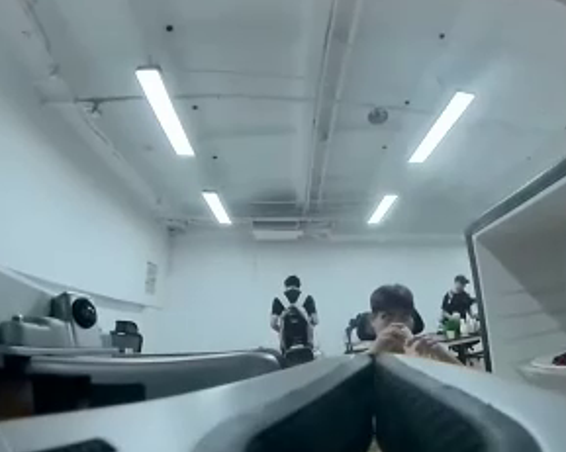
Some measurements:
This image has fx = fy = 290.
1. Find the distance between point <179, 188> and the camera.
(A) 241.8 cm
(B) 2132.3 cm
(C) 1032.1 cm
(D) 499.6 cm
D
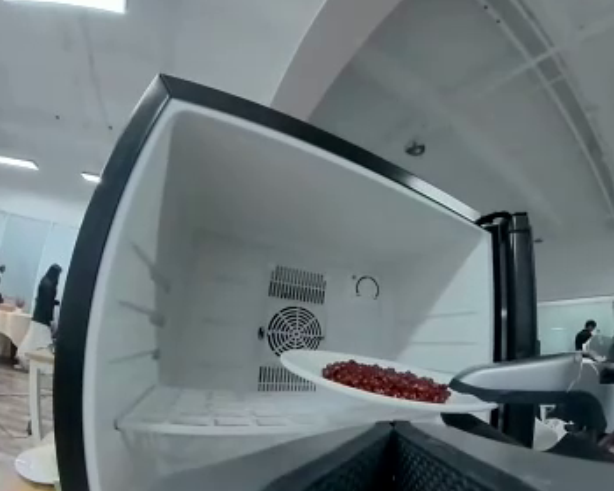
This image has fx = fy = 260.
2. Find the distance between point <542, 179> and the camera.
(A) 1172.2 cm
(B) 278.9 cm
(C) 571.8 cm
B
